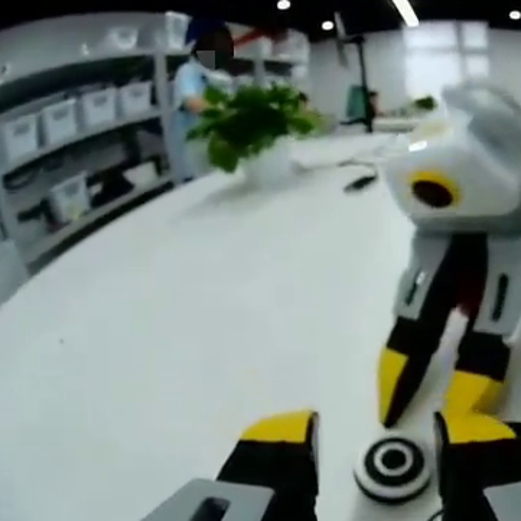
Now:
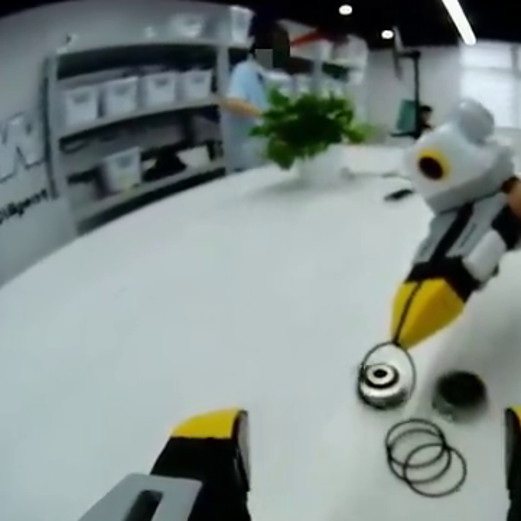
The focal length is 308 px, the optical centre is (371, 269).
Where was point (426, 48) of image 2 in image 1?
[369, 34]
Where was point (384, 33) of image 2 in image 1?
[325, 25]
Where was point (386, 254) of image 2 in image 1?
[359, 258]
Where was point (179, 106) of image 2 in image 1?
[120, 122]
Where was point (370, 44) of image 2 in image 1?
[311, 36]
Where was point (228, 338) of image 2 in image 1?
[176, 406]
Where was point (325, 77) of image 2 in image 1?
[267, 74]
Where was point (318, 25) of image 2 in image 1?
[256, 23]
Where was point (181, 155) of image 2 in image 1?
[127, 174]
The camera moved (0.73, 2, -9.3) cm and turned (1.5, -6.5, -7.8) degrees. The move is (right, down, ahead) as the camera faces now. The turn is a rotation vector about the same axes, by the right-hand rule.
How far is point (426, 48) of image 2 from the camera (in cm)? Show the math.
Match in image 1: (369, 34)
Lens distortion: too large to triangulate
Depth ≈ 406.5 cm
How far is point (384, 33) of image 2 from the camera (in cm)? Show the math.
Match in image 1: (325, 25)
Lens distortion: too large to triangulate
Depth ≈ 394.7 cm
